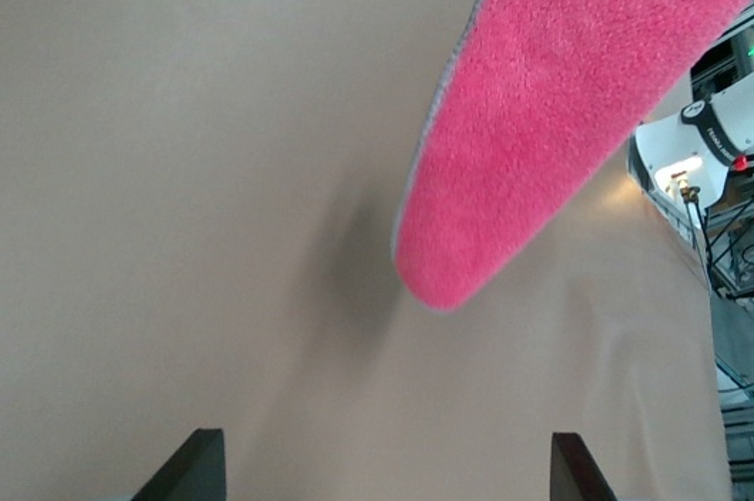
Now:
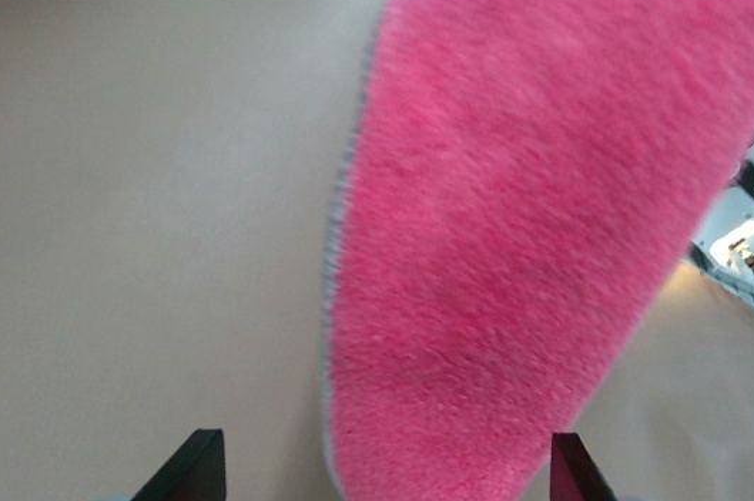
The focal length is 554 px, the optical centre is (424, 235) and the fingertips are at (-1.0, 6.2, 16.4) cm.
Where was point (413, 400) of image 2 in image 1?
[462, 193]
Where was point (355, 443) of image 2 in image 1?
[419, 215]
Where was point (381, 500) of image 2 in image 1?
[423, 252]
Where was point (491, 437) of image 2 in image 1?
[496, 224]
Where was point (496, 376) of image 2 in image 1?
[510, 187]
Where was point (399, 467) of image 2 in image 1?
[441, 233]
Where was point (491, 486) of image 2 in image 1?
[487, 255]
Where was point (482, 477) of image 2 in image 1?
[484, 248]
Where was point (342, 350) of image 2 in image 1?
[429, 160]
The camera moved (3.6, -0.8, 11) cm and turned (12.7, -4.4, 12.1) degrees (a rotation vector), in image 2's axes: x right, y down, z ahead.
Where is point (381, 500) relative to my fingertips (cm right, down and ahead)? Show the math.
Match in image 1: (423, 252)
Lens distortion: small
Corrected for the turn = (423, 252) rotated by (-12.7, 4.4, -12.1) degrees = (483, 372)
Disparity in y = 372 − 500 = -128 px
Pixels from centre = 372 − 235 = 137 px
Depth = (focal length × move down − pixels from centre × move ahead) ÷ disparity = (554 × (-0.8) − 137 × 11) ÷ (-128) = (-443.2 − 1507) ÷ (-128) = -1950.2 ÷ (-128) = 15.2 cm
Right of the camera = (x − centre x) × depth ÷ focal length = (381 − 424) × 15.2 ÷ 554 = -1.2 cm
Down from the camera = (y − centre y) × depth ÷ focal length = (500 − 235) × 15.2 ÷ 554 = 7.3 cm
From the fingertips = (right, down, depth) − fingertips = (-1.2, 7.3, 15.2) − (-1.0, 6.2, 16.4) = (-0.2, 1.1, -1.2) cm
Would the fingertips close on that exact spot? yes
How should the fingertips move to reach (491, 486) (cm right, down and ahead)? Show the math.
Match in image 1: (487, 255)
Lens distortion: small
Corrected for the turn = (487, 255) rotated by (-12.7, 4.4, -12.1) degrees = (549, 362)
Disparity in y = 362 − 486 = -124 px
Pixels from centre = 362 − 235 = 127 px
Depth = (focal length × move down − pixels from centre × move ahead) ÷ disparity = (554 × (-0.8) − 127 × 11) ÷ (-124) = (-443.2 − 1397) ÷ (-124) = -1840.2 ÷ (-124) = 14.8 cm
Right of the camera = (x − centre x) × depth ÷ focal length = (491 − 424) × 14.8 ÷ 554 = 1.8 cm
Down from the camera = (y − centre y) × depth ÷ focal length = (486 − 235) × 14.8 ÷ 554 = 6.7 cm
From the fingertips = (right, down, depth) − fingertips = (1.8, 6.7, 14.8) − (-1.0, 6.2, 16.4) = (2.8, 0.5, -1.6) cm
Would the fingertips close on that exact spot? maybe
